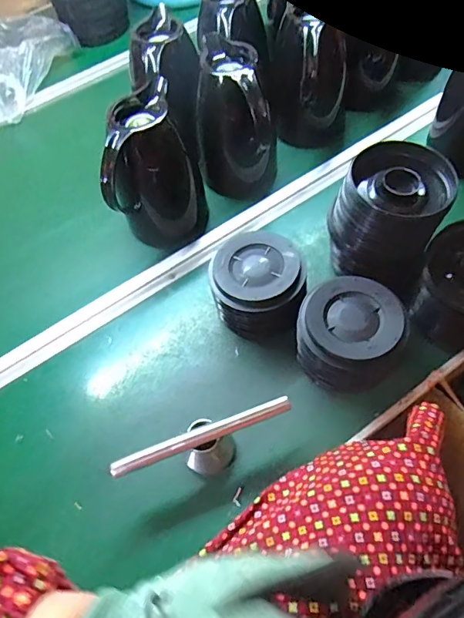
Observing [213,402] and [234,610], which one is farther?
[213,402]

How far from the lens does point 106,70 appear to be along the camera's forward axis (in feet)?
3.090

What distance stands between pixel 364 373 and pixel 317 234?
23.5 centimetres

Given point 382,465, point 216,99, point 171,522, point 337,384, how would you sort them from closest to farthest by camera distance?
point 382,465, point 171,522, point 337,384, point 216,99

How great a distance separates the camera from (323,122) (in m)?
0.800

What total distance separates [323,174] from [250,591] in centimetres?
65.8

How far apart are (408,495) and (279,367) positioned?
23.5 centimetres

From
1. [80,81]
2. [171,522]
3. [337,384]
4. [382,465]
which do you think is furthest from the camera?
[80,81]

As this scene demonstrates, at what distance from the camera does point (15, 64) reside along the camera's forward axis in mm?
918

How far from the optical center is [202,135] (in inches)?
27.85

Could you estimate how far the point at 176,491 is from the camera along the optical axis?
0.534 meters

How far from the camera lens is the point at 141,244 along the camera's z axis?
0.722 meters

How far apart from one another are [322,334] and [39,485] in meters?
0.380

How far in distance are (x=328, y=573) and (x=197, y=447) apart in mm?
264

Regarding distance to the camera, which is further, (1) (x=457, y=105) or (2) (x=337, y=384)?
(1) (x=457, y=105)

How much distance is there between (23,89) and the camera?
91.3cm

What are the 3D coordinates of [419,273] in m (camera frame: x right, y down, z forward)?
(0.232, -0.043, 0.571)

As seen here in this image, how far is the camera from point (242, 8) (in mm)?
724

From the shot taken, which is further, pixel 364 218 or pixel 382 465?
pixel 364 218

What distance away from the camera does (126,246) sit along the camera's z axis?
0.732 meters

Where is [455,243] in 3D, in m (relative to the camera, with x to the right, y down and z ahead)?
(0.269, -0.079, 0.555)

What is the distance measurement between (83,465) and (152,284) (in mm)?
265

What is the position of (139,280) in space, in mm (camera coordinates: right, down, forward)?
(-138, -43, 689)
